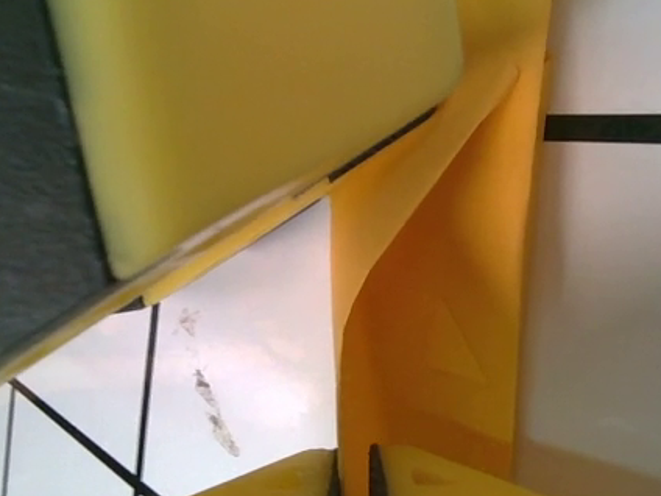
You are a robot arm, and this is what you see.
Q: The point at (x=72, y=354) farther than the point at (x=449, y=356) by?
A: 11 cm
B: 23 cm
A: A
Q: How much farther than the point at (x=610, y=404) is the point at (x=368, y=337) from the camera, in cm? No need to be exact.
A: 2 cm
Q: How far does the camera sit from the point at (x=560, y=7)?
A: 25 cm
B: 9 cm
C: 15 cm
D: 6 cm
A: B
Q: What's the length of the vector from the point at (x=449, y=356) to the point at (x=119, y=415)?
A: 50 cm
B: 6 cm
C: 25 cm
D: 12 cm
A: D
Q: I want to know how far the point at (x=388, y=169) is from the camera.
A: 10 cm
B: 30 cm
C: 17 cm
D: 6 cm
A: A
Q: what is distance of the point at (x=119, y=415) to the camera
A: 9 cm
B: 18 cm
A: B
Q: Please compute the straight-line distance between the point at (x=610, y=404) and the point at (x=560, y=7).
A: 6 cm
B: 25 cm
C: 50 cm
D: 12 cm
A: A
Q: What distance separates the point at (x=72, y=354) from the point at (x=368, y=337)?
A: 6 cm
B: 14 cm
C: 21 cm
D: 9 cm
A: B
